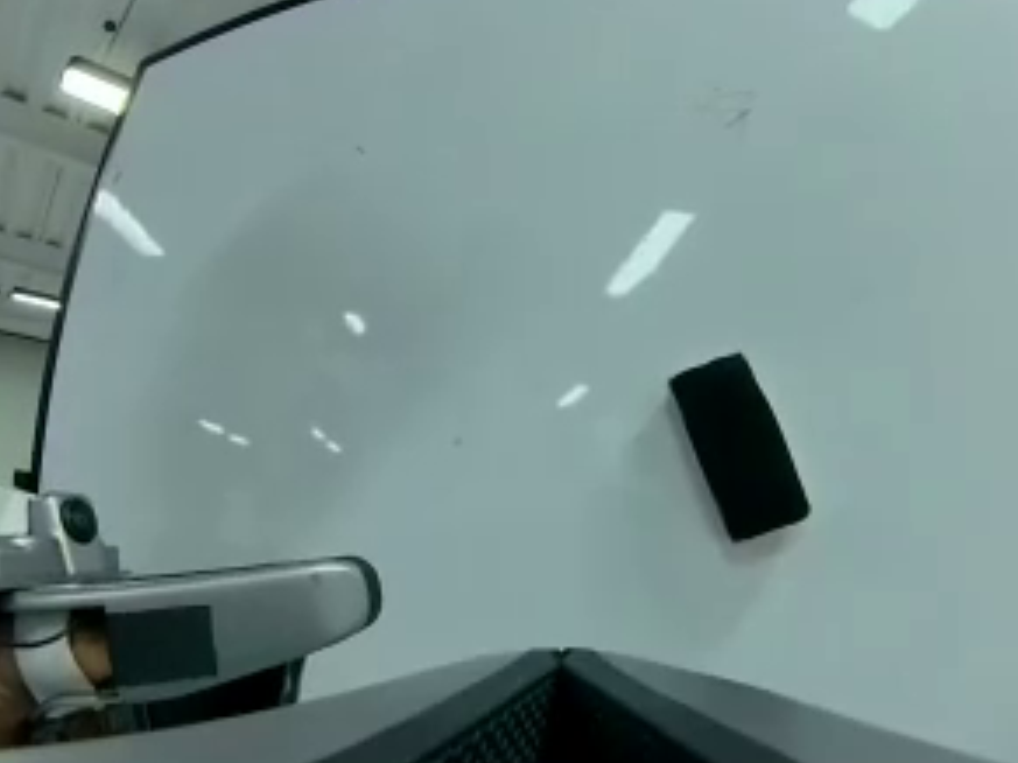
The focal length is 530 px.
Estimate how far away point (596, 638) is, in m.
0.323
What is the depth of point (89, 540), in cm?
15.8
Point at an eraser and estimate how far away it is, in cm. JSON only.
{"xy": [739, 442], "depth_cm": 30.6}
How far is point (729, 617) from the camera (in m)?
0.313
